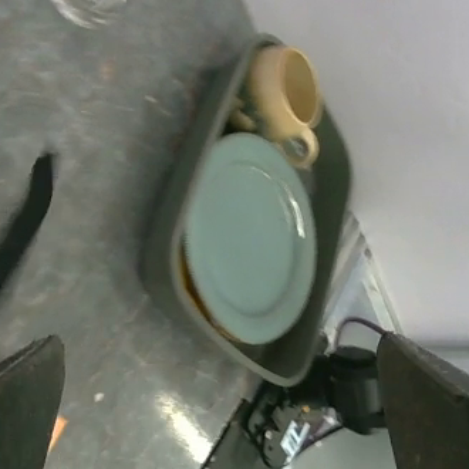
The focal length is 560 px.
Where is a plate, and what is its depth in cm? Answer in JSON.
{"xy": [253, 235], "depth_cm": 60.7}
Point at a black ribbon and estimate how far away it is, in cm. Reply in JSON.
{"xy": [7, 245], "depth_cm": 42.0}
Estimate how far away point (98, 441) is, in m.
0.474
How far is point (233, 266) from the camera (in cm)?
57.8
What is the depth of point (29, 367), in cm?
12.0
